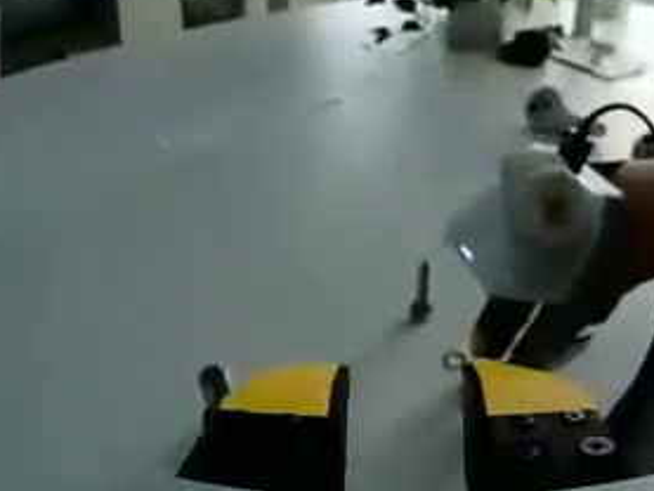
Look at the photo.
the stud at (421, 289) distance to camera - 39.3 cm
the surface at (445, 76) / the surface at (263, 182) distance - 46.5 cm
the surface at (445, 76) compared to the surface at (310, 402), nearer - the surface at (310, 402)
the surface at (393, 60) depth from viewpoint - 93.9 cm
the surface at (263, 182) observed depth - 58.8 cm
